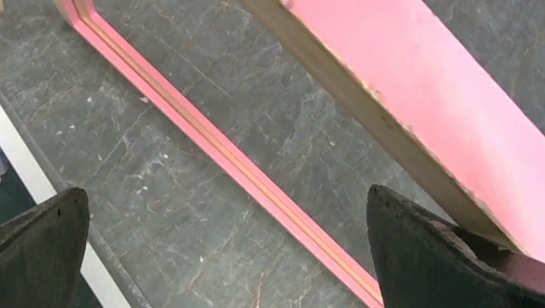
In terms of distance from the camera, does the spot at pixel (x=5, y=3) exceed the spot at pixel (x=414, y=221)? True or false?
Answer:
True
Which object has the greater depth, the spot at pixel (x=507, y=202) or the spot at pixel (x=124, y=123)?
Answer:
The spot at pixel (x=124, y=123)
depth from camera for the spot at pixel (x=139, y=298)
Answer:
Around 36.6 centimetres
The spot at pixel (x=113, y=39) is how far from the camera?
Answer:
Around 38.9 centimetres
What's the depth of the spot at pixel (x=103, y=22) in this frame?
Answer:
Around 38.7 centimetres
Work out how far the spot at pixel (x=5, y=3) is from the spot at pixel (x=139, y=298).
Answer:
Around 25.3 centimetres
